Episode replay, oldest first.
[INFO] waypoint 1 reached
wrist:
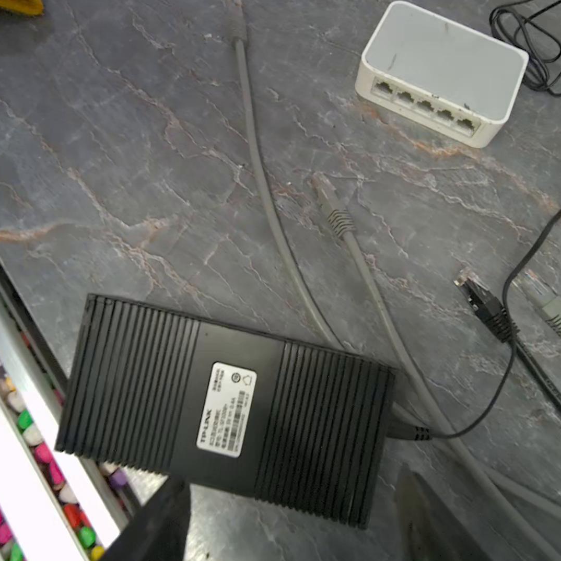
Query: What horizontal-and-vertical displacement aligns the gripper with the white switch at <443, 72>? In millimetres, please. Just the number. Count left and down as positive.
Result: [-104, -104]
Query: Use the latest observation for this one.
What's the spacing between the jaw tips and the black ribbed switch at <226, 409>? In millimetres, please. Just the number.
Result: 75
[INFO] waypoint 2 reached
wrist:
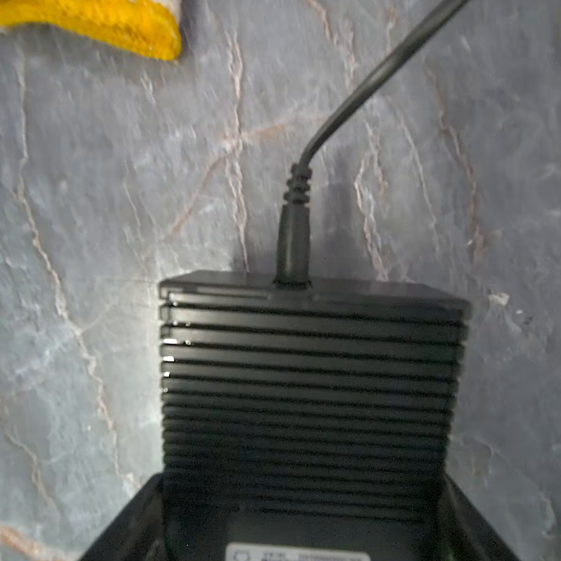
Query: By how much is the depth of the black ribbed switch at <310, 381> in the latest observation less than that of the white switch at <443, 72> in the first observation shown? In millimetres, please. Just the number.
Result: 161
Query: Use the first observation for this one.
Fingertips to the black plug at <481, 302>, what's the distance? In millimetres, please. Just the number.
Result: 160
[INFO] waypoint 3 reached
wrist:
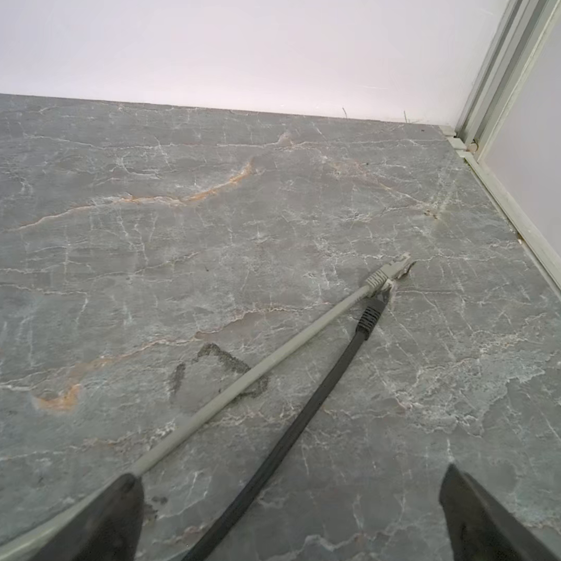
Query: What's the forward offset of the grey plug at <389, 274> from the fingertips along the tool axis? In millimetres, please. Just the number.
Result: 147
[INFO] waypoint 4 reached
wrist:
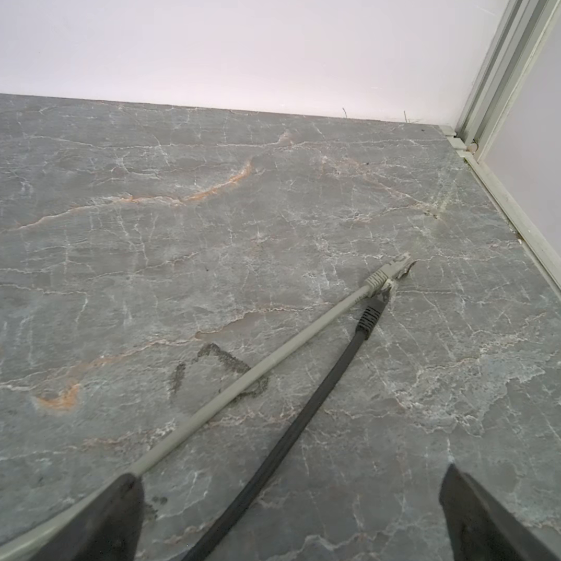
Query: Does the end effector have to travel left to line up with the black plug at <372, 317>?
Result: no
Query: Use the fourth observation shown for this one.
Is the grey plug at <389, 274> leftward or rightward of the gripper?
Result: right
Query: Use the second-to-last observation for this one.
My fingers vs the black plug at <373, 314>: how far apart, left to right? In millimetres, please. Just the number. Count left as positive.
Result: -49
